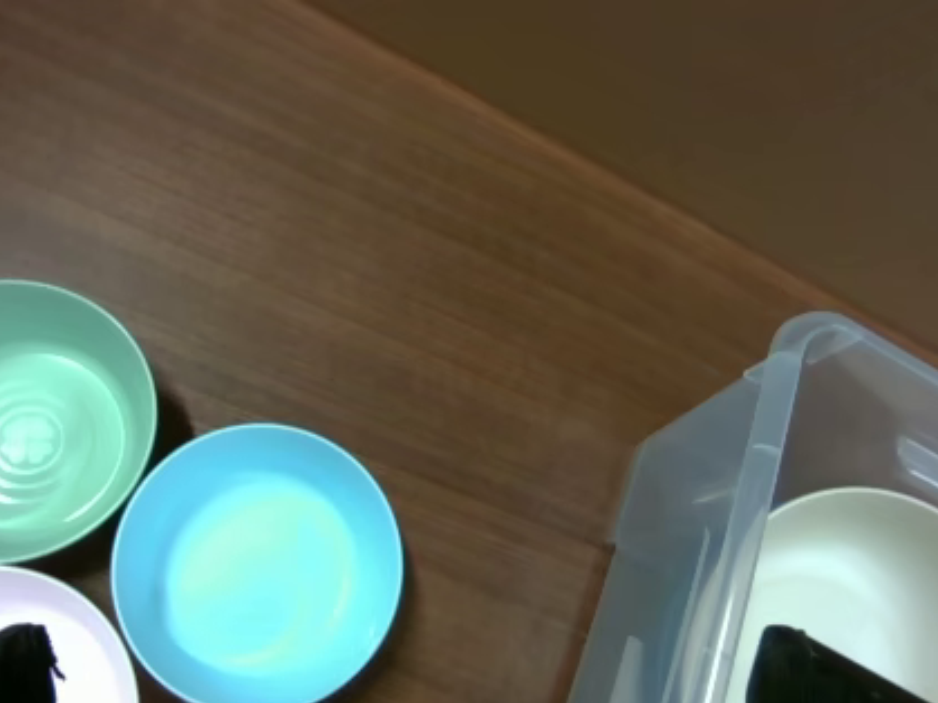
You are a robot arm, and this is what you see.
Seen in this image, does the light blue bowl at (258,560) lie left or right of the gripper?
(A) right (B) left
Answer:
(B) left
Which horizontal direction in the frame leads the light blue bowl at (258,560) to the white bowl at (880,574)?
(A) right (B) left
Answer:
(A) right
